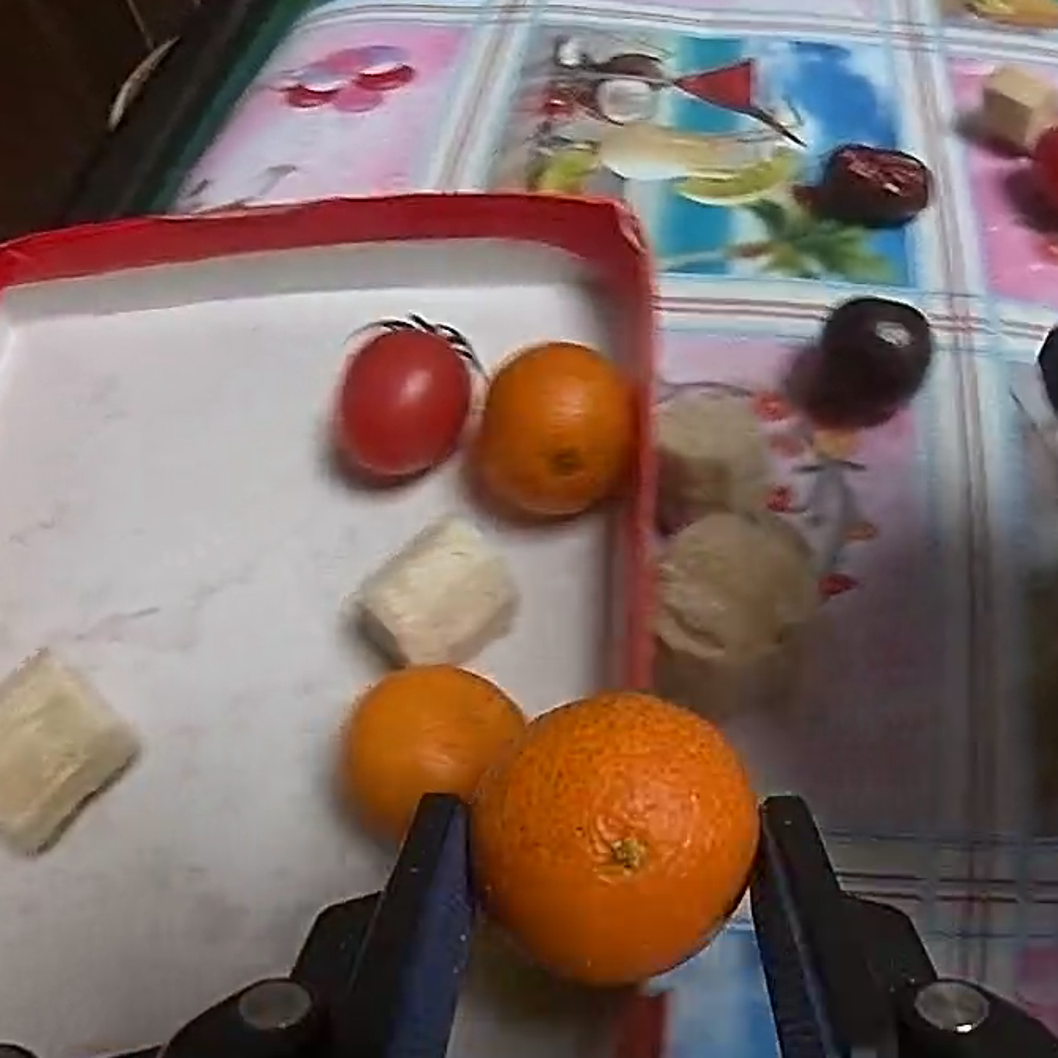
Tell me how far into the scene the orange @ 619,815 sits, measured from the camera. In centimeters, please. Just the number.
10.2
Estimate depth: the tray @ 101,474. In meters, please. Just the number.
0.221
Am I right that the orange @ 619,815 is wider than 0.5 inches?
yes
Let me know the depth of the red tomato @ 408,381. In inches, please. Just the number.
7.8
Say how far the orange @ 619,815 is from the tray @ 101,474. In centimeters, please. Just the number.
18.3
